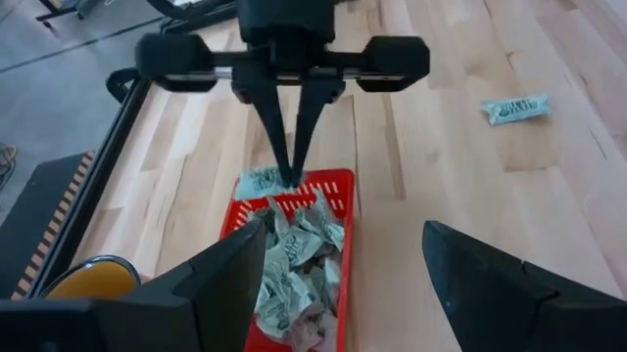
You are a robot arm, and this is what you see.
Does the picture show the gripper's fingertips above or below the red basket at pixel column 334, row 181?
below
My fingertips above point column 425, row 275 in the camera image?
yes
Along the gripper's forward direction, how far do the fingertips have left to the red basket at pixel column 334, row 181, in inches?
about 6 in
